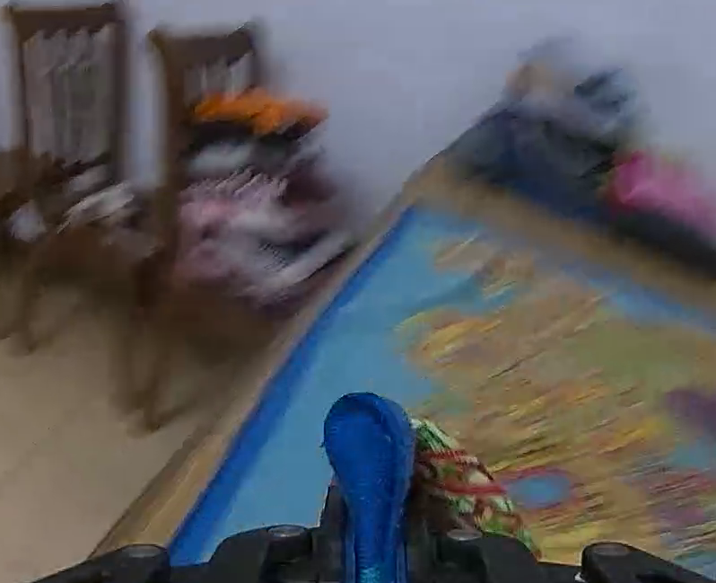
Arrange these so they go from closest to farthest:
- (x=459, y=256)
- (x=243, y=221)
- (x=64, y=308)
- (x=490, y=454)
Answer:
(x=490, y=454) → (x=459, y=256) → (x=243, y=221) → (x=64, y=308)

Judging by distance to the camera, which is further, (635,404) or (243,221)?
(243,221)

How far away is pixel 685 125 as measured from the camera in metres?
1.39

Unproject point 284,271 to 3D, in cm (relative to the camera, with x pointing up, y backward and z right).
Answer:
(4.0, -135.5, -14.8)

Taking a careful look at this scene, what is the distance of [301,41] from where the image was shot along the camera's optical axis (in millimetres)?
1580

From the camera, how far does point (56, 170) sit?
1.69 m

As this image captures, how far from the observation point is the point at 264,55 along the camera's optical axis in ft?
5.31

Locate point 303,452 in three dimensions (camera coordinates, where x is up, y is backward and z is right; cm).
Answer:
(-12.3, -50.7, -4.2)

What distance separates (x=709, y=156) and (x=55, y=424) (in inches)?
66.85

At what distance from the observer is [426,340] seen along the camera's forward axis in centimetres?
70.4

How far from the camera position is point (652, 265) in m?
1.18

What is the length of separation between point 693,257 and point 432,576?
1.27m

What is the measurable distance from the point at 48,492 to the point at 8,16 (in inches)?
44.37

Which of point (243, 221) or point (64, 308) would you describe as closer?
point (243, 221)

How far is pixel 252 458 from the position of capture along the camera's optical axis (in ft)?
1.60

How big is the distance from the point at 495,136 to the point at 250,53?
0.64 meters

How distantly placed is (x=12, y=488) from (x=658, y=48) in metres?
1.74

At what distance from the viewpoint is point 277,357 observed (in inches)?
24.31

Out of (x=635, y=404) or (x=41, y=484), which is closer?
(x=635, y=404)

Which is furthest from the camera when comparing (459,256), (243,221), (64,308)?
(64,308)

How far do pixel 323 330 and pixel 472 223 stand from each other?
0.52 metres

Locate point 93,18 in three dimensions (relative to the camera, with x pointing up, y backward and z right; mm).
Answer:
(752, -1630, -718)

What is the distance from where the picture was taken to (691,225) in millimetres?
1239
